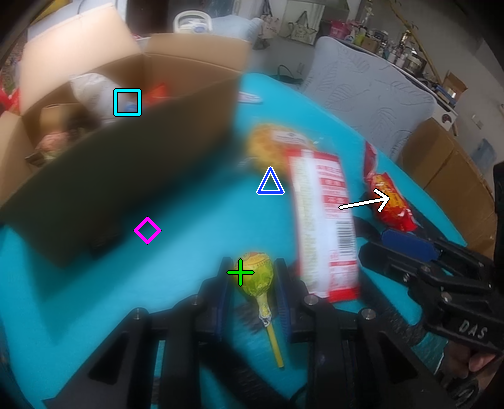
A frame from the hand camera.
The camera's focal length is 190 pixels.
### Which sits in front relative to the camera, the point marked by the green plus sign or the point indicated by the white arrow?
The point marked by the green plus sign

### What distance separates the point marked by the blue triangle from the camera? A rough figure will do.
About 19 cm

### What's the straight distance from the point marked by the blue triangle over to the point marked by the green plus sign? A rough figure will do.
About 11 cm

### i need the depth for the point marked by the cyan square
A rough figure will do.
About 18 cm

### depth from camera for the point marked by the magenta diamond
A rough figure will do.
About 14 cm

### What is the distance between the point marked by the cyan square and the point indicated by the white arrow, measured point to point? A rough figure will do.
About 33 cm

